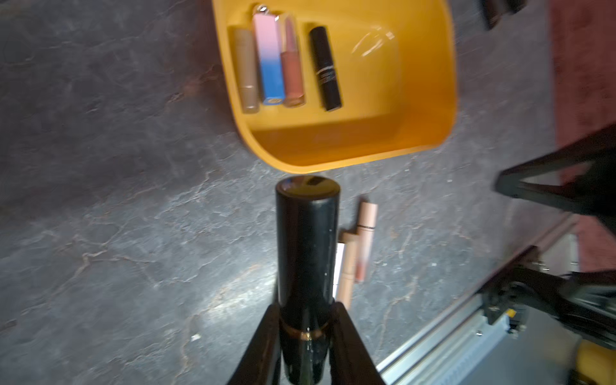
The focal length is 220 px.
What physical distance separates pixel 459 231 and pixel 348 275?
0.779 feet

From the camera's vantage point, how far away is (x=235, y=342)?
21.7cm

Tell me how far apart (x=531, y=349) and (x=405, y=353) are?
39.5 cm

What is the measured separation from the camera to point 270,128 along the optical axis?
0.724 feet

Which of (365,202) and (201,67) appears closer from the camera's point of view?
(201,67)

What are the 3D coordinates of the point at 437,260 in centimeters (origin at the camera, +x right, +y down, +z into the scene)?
(20.7, 10.2, 34.1)

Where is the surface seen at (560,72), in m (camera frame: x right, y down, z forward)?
(0.603, -0.263, 0.512)

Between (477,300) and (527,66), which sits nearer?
(477,300)

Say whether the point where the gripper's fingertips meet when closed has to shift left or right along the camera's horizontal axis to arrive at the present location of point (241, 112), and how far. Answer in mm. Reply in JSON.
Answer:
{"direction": "left", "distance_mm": 45}

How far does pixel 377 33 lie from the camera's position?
0.268 m

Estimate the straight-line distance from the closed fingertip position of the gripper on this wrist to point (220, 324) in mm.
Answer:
160

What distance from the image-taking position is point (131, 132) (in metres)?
0.178

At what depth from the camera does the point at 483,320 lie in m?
0.396

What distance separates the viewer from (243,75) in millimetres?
193

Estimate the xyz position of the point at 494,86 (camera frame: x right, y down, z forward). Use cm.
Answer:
(34.4, -17.8, 39.3)

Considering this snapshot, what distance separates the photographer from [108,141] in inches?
6.80

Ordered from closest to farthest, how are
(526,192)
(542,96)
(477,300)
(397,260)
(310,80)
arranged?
1. (526,192)
2. (310,80)
3. (397,260)
4. (477,300)
5. (542,96)

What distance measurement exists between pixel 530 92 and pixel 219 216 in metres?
0.637

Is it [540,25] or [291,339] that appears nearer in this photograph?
[291,339]

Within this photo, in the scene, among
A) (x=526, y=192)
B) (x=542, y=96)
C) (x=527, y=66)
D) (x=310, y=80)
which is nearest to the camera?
(x=526, y=192)

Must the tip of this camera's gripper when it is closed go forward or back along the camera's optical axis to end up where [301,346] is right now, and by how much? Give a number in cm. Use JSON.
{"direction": "back", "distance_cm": 1.8}

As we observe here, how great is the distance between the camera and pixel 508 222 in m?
0.426

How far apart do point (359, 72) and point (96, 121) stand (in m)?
0.262

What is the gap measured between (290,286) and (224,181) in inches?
6.29

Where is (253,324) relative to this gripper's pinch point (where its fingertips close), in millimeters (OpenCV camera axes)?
(-54, 79, 129)

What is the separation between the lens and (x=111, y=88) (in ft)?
0.566

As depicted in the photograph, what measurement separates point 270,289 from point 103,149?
0.188 meters
